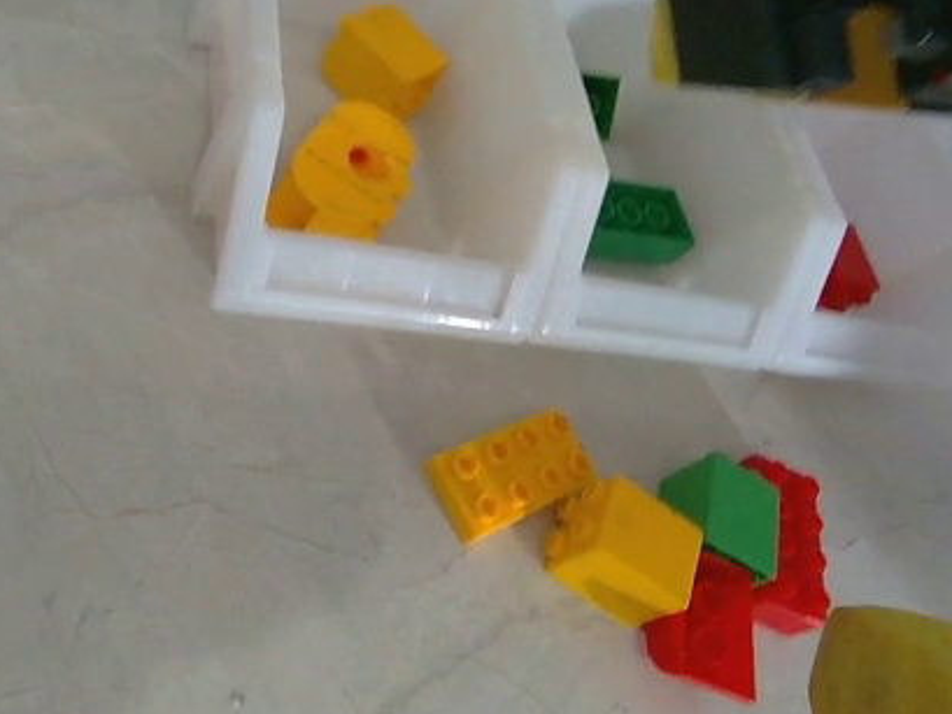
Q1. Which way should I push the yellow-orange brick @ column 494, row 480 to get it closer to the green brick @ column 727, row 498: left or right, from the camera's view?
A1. right

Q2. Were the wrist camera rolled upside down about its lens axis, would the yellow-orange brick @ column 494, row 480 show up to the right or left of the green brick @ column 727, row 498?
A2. right

